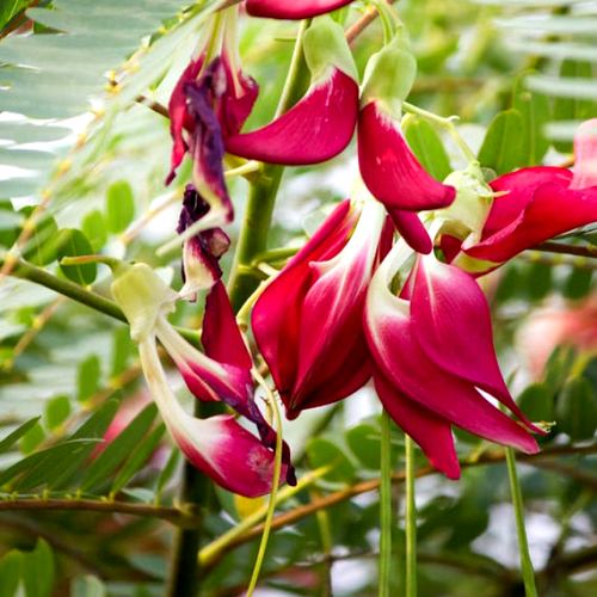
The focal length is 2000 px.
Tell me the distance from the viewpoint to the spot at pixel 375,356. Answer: 21.8 in
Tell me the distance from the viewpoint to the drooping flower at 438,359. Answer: 21.5 in
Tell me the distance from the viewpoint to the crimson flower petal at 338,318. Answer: 22.0 in
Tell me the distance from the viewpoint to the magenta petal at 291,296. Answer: 22.4 in
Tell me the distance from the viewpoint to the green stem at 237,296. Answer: 26.0 in
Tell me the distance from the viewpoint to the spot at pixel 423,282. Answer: 22.0 in
